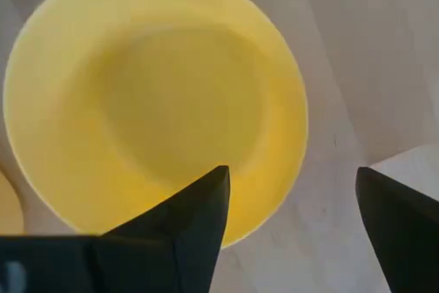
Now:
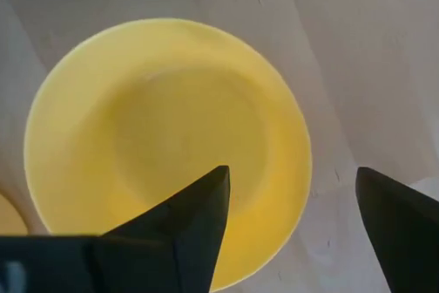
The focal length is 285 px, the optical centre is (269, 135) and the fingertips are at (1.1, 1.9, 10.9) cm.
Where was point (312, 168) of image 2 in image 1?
[309, 134]
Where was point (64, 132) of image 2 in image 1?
[48, 92]
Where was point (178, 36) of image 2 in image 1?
out of view
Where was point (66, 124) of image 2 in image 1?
[49, 83]
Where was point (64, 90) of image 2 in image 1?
[44, 43]
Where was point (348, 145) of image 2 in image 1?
[347, 111]
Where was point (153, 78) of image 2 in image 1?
[143, 38]
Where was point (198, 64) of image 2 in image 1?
[190, 22]
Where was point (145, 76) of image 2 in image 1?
[133, 35]
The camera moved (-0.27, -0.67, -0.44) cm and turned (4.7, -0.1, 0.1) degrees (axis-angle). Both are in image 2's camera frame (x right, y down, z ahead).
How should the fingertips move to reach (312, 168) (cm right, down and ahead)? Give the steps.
Same point in image 1: (309, 134)
Lens distortion: small
With the camera's turn undone = (309, 134) rotated by (-4.7, 0.1, -0.1) degrees = (310, 157)
Disparity in y = 157 - 168 = -11 px
Pixels from centre = 157 - 135 = 22 px
Depth = (focal length * move down - pixels from centre * move ahead) / disparity = (285 * (-0.67) - 22 * (-0.44)) / (-11) = (-190.95 - (-9.68)) / (-11) = -181.27 / (-11) = 16.5 cm
Right of the camera = (x - centre x) * depth / focal length = (312 - 269) * 16.5 / 285 = 2.5 cm
Down from the camera = (y - centre y) * depth / focal length = (168 - 135) * 16.5 / 285 = 1.9 cm
Offset = (right, down, depth) - fingertips = (2.5, 1.9, 16.5) - (1.1, 1.9, 10.9) = (1.4, 0.0, 5.6) cm
Would closing now pinch that exact spot? no
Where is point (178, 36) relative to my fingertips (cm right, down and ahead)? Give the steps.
Same point in image 1: out of view, so can't triangulate
Estimated depth ≈ 11.2 cm
Right of the camera = (x - centre x) * depth / focal length = (178 - 269) * 11.2 / 285 = -3.6 cm
Down from the camera = (y - centre y) * depth / focal length = (36 - 135) * 11.2 / 285 = -3.9 cm
Offset = (right, down, depth) - fingertips = (-3.6, -3.9, 11.2) - (1.1, 1.9, 10.9) = (-4.7, -5.8, 0.3) cm
Would closing now pinch that exact spot? no
